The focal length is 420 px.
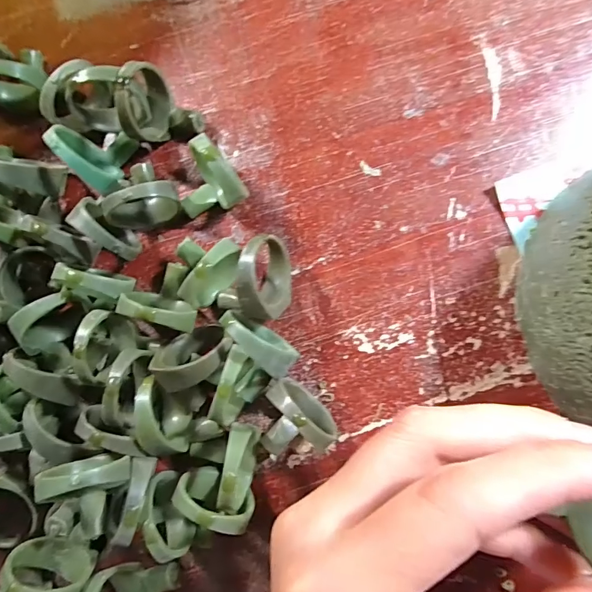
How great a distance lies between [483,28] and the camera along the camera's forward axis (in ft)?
0.515

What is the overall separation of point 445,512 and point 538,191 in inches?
4.65

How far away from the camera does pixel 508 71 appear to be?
0.155 m

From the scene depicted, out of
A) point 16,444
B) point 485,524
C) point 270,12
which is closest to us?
point 485,524

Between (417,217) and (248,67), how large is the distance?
9.1 centimetres

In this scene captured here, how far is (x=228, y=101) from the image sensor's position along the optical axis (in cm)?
16.6

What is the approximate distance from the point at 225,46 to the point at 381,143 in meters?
0.076

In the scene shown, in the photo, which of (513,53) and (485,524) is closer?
(485,524)

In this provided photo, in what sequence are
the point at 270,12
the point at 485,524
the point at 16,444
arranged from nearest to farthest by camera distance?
1. the point at 485,524
2. the point at 16,444
3. the point at 270,12

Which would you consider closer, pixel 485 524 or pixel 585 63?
pixel 485 524

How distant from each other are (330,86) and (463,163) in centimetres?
5.9

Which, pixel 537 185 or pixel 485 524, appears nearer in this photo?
pixel 485 524

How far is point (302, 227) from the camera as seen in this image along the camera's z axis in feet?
0.523

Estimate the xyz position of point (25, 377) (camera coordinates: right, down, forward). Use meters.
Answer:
(-0.090, 0.027, 0.137)

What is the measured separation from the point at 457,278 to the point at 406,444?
6.9 centimetres

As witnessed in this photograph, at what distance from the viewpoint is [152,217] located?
0.160 meters

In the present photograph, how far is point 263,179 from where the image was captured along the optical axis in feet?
0.532

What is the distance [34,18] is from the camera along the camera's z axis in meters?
0.174

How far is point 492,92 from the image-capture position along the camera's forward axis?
0.155 metres

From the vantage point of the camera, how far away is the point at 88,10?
17.2 cm

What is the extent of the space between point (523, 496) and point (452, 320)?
7.1cm

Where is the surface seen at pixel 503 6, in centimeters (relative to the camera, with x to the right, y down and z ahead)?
(7.9, -11.0, 15.7)

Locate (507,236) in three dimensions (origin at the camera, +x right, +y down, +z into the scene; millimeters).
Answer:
(77, -22, 151)
